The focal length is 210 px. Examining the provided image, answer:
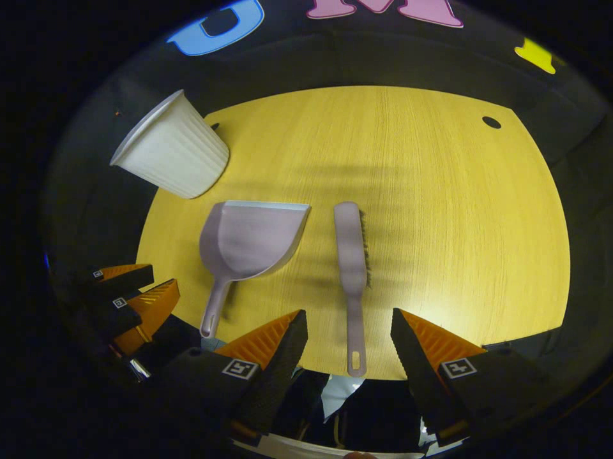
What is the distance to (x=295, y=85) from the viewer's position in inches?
18.52

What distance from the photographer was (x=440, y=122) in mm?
319

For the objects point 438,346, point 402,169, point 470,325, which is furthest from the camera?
point 402,169

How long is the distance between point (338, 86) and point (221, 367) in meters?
0.68

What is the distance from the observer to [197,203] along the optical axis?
42.7 centimetres

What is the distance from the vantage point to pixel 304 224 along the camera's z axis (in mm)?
332

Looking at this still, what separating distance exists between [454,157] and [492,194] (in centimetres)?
10.7

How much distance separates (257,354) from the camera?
9.0 cm

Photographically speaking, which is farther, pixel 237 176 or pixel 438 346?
pixel 237 176

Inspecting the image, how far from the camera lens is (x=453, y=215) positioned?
0.855ft

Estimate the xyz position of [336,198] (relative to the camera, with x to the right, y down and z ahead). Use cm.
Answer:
(4.9, -5.8, 33.0)

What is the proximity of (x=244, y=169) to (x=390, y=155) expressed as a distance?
0.30 m

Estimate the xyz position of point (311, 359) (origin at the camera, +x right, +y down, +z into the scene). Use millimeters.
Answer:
(-2, 230, 260)

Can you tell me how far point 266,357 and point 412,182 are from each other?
1.098ft

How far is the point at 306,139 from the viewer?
39.4cm

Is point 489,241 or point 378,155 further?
point 378,155

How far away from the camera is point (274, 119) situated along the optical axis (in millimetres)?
454
